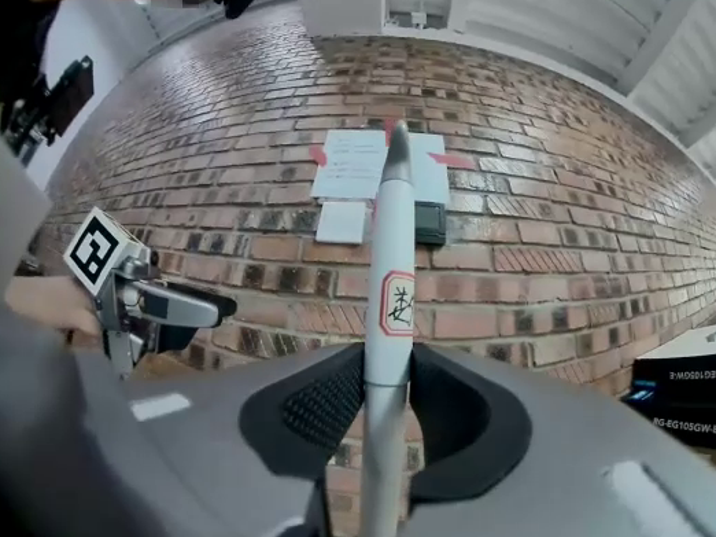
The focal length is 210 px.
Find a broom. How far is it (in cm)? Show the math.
Pixel: (388, 265)
Edge pixels: (365, 343), (412, 346)
Span in the image = sqrt((412 - 365)^2 + (346 - 343)^2) = 47 px
Actual span ≈ 2.3 cm
Depth = focal length * actual span / span in the image = 210 * 2.3 / 47 = 10.3 cm
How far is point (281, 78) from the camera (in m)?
0.61
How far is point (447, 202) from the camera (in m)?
0.42
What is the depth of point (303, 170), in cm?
44.5
